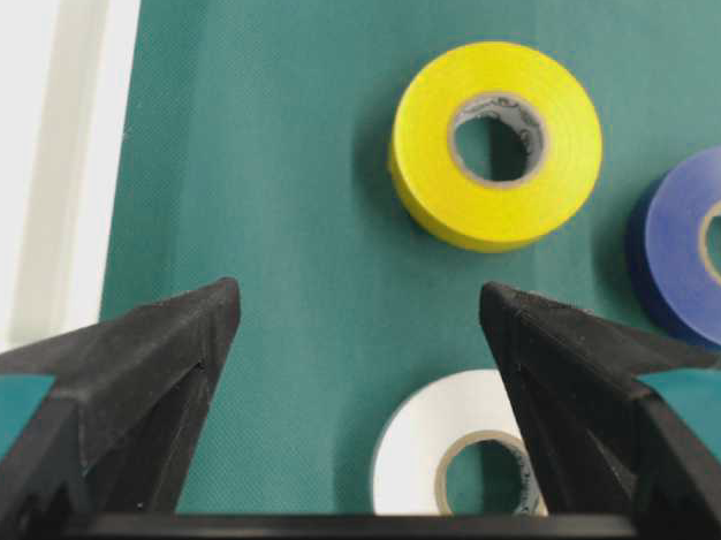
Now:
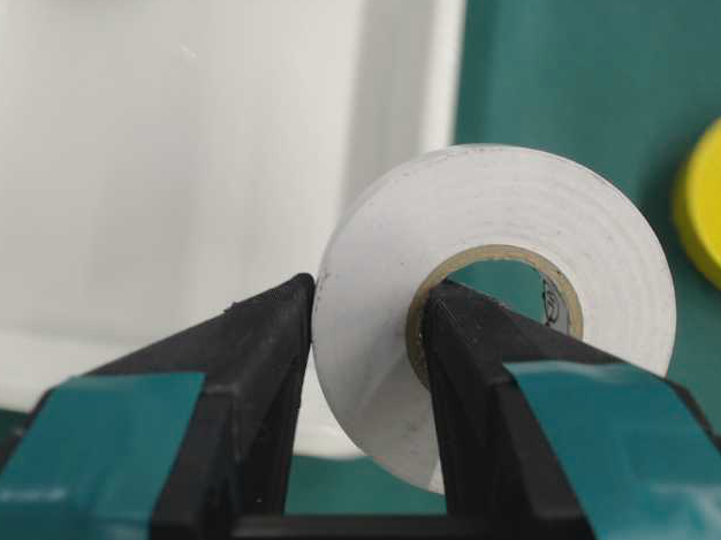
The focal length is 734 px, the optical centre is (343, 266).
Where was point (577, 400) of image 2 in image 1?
on the gripper
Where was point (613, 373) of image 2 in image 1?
on the gripper
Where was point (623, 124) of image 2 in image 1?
[341, 74]
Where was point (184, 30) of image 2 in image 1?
out of view
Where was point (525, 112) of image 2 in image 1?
[241, 62]
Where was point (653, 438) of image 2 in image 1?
on the gripper
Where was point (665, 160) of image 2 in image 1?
[383, 109]
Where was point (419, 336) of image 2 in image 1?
moved
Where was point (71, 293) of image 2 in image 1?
out of view
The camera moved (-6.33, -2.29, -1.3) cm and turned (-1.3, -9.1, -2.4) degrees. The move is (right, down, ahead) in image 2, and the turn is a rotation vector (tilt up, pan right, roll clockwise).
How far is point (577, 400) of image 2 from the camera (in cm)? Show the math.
Same point in image 1: it moves with the camera, so can't triangulate
Estimated depth ≈ 8.0 cm
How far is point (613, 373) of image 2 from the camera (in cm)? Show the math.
Same point in image 1: it moves with the camera, so can't triangulate
Estimated depth ≈ 8.6 cm
